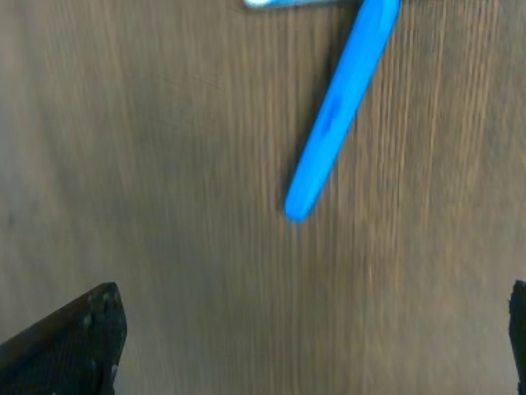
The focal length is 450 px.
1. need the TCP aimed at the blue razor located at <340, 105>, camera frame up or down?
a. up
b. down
a. up
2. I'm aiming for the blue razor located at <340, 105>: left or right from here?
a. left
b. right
b. right
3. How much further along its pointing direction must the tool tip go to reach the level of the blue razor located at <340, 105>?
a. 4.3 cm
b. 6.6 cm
b. 6.6 cm
